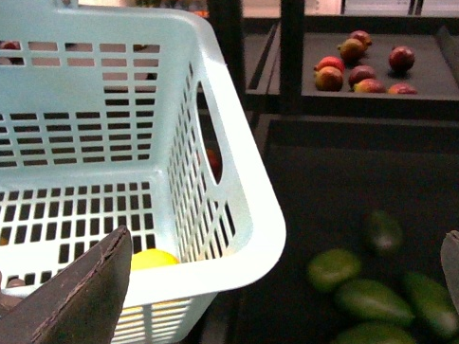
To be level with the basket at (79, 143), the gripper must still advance 29.6 cm.
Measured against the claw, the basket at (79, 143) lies left.
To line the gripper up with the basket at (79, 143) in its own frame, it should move 20.6 cm to the left and 12.7 cm down.
